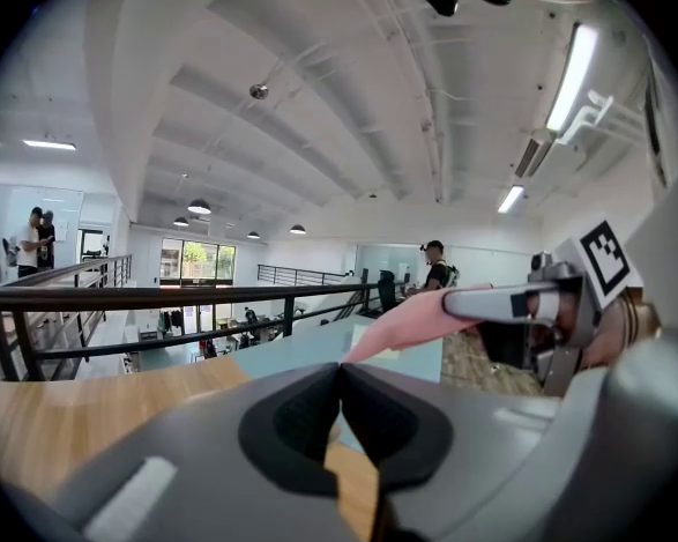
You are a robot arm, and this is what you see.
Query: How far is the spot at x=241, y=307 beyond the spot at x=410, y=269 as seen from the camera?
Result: Relative to the spot at x=410, y=269, the spot at x=241, y=307 is further back by 228 cm.
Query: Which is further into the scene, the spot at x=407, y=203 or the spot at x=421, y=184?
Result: Ranking the spot at x=407, y=203 and the spot at x=421, y=184 by depth, the farther comes out as the spot at x=407, y=203.
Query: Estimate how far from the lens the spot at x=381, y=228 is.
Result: The spot at x=381, y=228 sits 568 cm from the camera.
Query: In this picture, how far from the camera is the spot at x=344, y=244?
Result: In this image, the depth of the spot at x=344, y=244 is roughly 629 cm.
